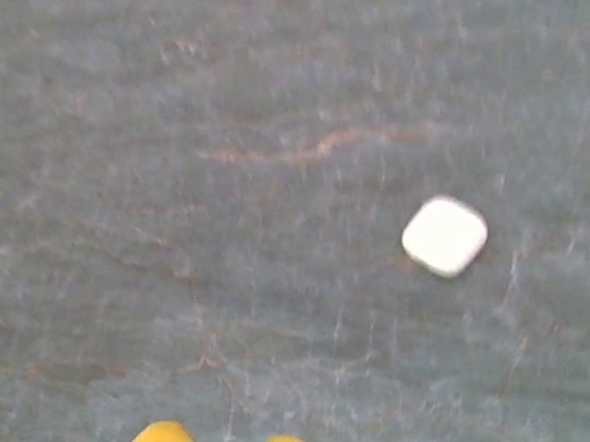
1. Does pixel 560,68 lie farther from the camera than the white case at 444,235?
yes
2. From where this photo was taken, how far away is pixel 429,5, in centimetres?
55.2 cm from the camera.
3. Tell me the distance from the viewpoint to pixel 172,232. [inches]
Around 19.0 in.
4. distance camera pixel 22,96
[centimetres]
It's roughly 58.4 cm from the lens.
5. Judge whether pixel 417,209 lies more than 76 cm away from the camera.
no
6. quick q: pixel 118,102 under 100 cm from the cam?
yes
